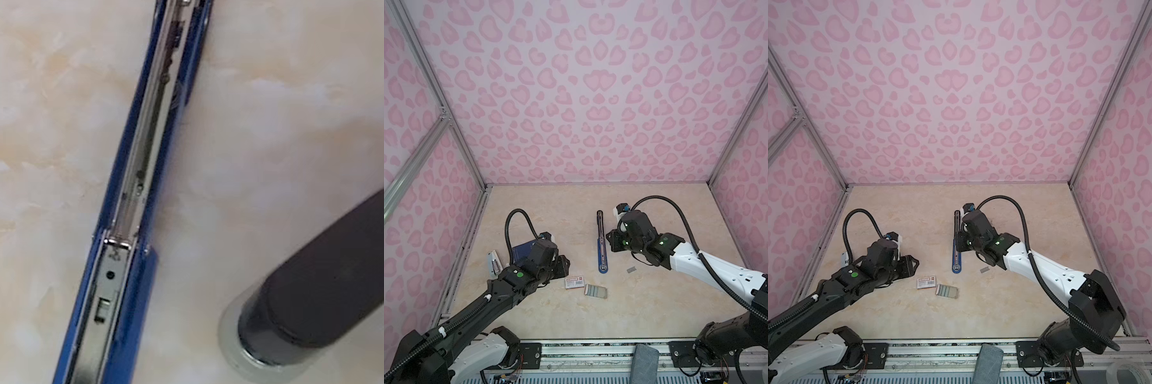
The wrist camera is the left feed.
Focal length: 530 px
**Report the depth value at the grey-and-black stapler located at (377, 252). Report lengths in centimeters. A rough figure will do. Format: JSON**
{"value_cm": 21}

**depth from camera for the point at (356, 309)
Report lengths in centimeters. A rough figure will do. Format: JSON**
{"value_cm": 20}

**does the camera sit more than 40 centimeters from the blue stapler located at (118, 259)
Format: JSON**
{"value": false}

**Range to the point at (107, 262) (centimeters)? A rough figure will do. Format: JSON**
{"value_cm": 24}

